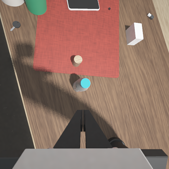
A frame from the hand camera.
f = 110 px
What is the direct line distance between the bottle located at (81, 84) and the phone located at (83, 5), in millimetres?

374 mm.

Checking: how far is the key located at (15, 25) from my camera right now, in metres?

0.403 m.

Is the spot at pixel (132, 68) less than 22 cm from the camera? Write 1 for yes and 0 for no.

0

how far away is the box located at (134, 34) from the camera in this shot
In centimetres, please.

47.4 cm.

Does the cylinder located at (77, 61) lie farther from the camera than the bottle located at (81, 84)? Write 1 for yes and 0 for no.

1

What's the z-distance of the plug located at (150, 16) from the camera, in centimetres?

56.7 cm.

